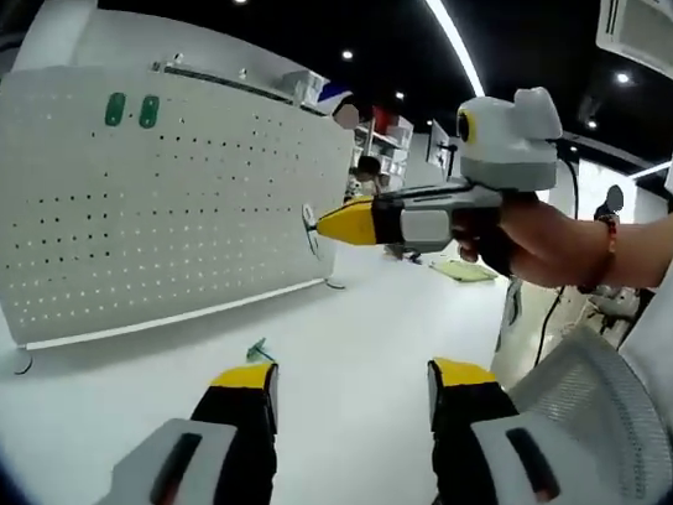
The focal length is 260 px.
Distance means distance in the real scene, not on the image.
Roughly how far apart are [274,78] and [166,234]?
325.4cm

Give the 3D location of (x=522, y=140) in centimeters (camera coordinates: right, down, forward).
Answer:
(11.8, -7.0, 12.4)

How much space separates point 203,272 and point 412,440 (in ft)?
1.25

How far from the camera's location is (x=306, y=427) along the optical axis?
0.24m

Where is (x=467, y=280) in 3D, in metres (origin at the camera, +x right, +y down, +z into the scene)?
(0.434, 0.097, 0.795)

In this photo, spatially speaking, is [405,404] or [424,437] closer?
[424,437]

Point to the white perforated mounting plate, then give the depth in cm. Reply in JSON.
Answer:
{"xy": [156, 203], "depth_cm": 29.5}

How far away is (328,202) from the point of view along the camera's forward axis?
57.6 centimetres

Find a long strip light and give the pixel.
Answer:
(436, 5)

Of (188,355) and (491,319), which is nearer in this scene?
(188,355)

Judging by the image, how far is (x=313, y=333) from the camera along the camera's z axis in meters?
0.42

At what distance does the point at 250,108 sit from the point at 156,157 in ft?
0.56

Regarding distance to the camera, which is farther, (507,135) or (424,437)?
(424,437)

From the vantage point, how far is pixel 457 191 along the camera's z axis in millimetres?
179

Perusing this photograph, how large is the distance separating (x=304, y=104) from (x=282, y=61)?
0.95 meters

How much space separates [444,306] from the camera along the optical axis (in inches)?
23.25

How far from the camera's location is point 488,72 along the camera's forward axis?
2.54 meters

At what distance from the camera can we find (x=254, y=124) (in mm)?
374

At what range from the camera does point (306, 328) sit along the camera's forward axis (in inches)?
17.06
